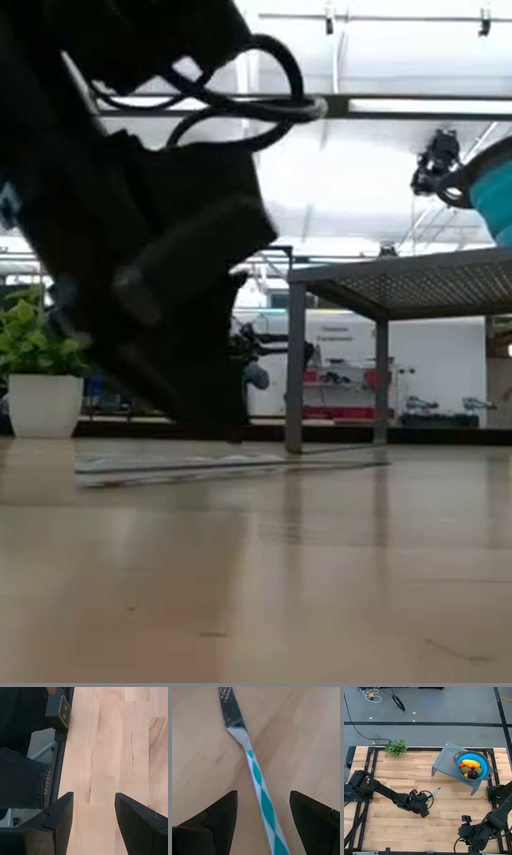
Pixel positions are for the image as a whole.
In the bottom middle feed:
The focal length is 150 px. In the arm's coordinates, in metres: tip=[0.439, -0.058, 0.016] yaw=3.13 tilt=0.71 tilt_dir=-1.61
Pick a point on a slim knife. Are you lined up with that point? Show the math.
Slim knife: at (257, 775)
Where the gripper would land, going straight down: (263, 801)
Gap right in the picture ~ -0.005 m
Gap up in the picture ~ 0.022 m
Picture right, in the arm's axes = (cos(yaw), sin(yaw)) = (cos(3.13), sin(3.13)) = (-1.000, 0.012)
Picture up, in the arm's axes = (-sin(yaw), cos(yaw)) = (-0.012, -1.000)
Move = gap right * picture right + gap up * picture up = -0.005 * (-1.000, 0.012) + 0.022 * (-0.012, -1.000) = (0.005, -0.022) m
Goal = tip + move = (0.439, -0.058) + (0.005, -0.022) = (0.444, -0.080) m
Distance to move = sqrt(0.005**2 + (-0.022)**2) = 0.023 m
Lined up (within 0.02 m)? 0.023 >= 0.02, so no
